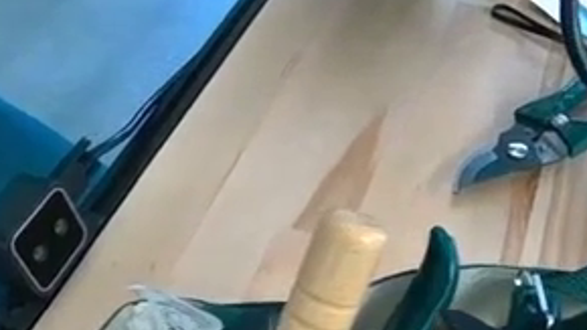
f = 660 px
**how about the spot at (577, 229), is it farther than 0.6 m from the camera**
nope

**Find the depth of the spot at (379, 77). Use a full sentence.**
Along the camera's viewing axis, the spot at (379, 77) is 0.460 m out.

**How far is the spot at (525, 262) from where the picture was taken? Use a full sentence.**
The z-distance from the camera to the spot at (525, 262) is 0.353 m.

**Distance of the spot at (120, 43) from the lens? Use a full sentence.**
The distance from the camera to the spot at (120, 43) is 1.873 m.

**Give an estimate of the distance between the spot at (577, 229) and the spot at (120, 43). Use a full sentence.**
A string stretched from the spot at (577, 229) to the spot at (120, 43) would measure 1.681 m.

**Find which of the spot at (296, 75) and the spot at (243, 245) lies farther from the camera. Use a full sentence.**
Seen from the camera, of the spot at (296, 75) and the spot at (243, 245) the further one is the spot at (296, 75).

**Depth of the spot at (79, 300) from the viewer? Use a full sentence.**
The spot at (79, 300) appears at a camera distance of 0.349 m.

